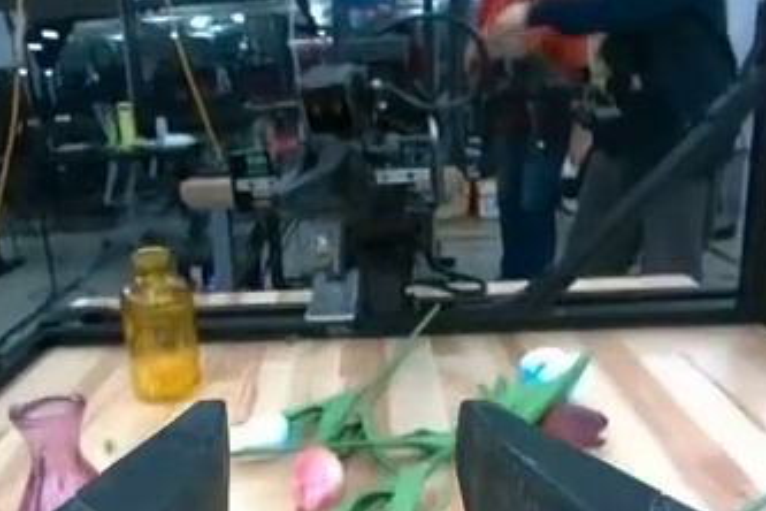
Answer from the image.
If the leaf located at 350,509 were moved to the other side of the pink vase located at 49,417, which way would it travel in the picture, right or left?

left

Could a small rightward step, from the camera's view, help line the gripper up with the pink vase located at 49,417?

no

